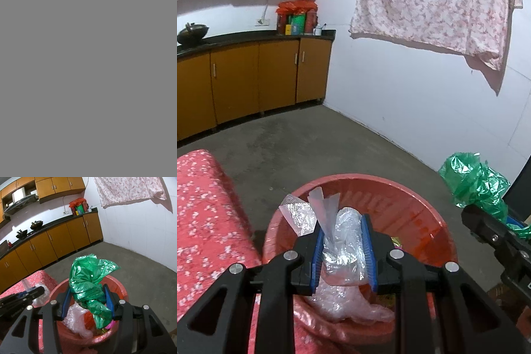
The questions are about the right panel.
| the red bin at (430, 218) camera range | 30 centimeters. |
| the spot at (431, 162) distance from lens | 130 centimeters. |
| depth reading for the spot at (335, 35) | 139 centimeters. |
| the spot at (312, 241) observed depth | 9 centimeters. |
